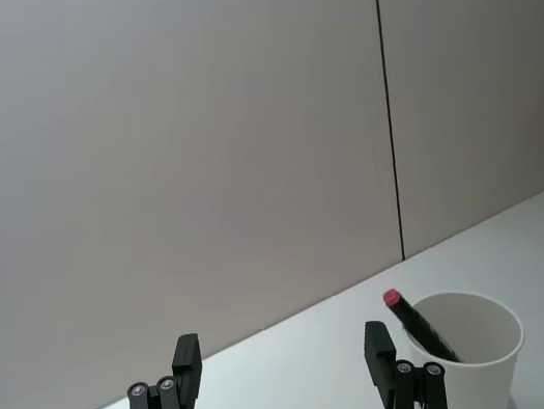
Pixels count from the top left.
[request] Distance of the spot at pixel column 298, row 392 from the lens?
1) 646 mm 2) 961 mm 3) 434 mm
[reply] 3
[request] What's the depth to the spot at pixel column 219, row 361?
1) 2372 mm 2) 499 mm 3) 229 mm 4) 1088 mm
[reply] 2
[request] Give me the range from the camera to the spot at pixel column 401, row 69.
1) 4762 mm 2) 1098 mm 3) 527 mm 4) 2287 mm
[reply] 3
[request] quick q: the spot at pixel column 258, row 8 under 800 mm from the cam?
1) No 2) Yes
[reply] 2
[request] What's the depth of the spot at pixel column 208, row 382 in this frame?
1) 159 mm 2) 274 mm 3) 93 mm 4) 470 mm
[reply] 4
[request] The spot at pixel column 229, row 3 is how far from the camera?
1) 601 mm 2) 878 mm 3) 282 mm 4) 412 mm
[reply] 4
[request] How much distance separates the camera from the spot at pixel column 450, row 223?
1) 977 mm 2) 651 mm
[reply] 2
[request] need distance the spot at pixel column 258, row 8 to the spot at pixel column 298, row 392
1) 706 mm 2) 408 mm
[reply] 2
